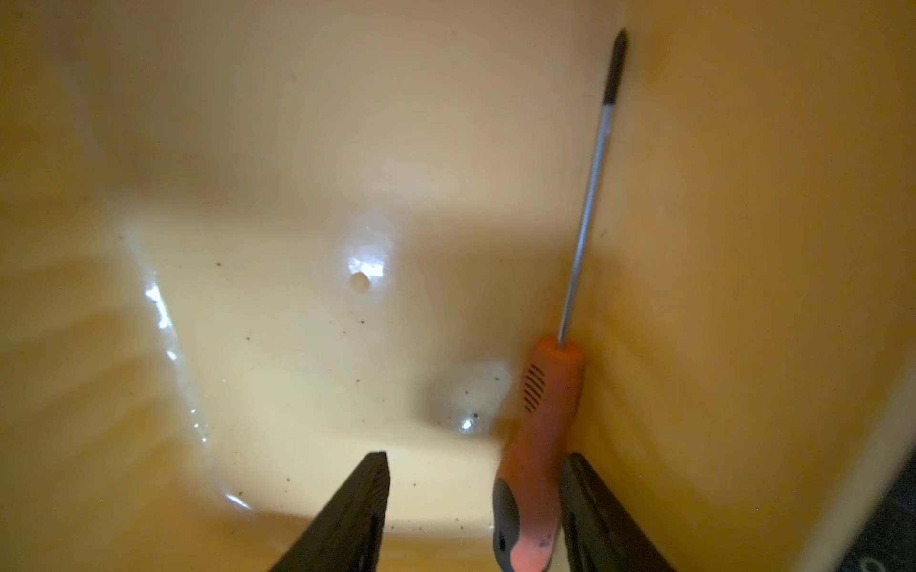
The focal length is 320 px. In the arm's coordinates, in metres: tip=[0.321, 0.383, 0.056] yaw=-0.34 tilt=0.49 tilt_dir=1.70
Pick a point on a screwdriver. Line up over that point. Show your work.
Screwdriver: pixel (526, 495)
Where the gripper would land: (483, 423)
Error right in the picture ≈ 0.017 m
Error up in the picture ≈ -0.013 m
Picture right, in the arm's axes = (cos(yaw), sin(yaw)) = (cos(-0.34), sin(-0.34)) = (0.943, -0.333)
Picture up, in the arm's axes = (-sin(yaw), cos(yaw)) = (0.333, 0.943)
Move = error right × picture right + error up × picture up = 0.017 × (0.943, -0.333) + (-0.013) × (0.333, 0.943) = (0.012, -0.018) m
New position = tip + move = (0.321, 0.383) + (0.012, -0.018) = (0.333, 0.365) m
Length of the move = √(0.012² + (-0.018)²) = 0.022 m
Lined up before the move (within 0.02 m)? 0.022 ≥ 0.02, so no
